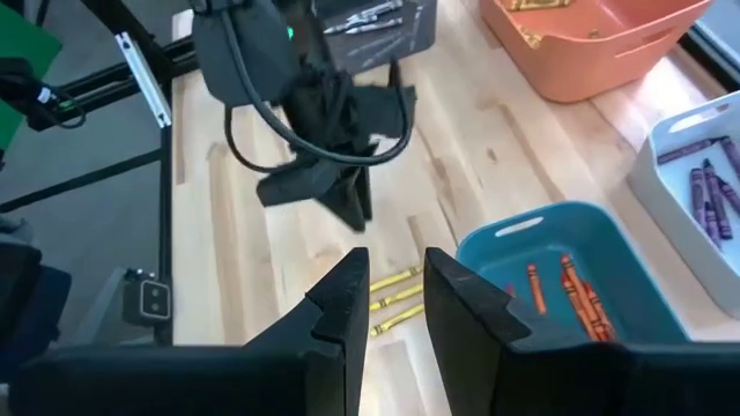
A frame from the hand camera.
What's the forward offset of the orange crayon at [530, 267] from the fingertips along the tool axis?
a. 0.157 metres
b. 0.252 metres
b. 0.252 metres
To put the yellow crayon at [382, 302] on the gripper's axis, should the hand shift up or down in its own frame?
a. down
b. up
a. down
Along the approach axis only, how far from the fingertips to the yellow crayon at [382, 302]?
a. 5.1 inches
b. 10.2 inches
b. 10.2 inches
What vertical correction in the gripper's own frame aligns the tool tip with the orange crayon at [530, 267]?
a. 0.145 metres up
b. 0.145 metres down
b. 0.145 metres down
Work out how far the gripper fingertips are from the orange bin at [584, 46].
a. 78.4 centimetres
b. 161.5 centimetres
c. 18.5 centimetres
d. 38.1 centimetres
d. 38.1 centimetres
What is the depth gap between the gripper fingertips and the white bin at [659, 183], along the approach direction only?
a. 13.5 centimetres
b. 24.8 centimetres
b. 24.8 centimetres
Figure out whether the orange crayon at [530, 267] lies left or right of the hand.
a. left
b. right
b. right
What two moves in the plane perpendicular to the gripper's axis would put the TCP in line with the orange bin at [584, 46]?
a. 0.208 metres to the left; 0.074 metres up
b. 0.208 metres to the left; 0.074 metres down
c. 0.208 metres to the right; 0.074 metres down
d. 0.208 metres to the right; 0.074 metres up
d. 0.208 metres to the right; 0.074 metres up
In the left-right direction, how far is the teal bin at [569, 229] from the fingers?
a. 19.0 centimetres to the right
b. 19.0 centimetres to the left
a. 19.0 centimetres to the right
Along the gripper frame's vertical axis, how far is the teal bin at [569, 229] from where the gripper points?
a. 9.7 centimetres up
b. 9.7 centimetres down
b. 9.7 centimetres down
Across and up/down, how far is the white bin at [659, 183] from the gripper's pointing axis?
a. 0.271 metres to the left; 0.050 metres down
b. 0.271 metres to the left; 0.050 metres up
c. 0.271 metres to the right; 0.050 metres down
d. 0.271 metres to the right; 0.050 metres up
c. 0.271 metres to the right; 0.050 metres down
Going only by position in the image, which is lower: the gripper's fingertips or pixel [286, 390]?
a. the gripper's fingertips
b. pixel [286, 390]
b. pixel [286, 390]
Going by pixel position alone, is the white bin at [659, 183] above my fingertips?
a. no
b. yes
b. yes
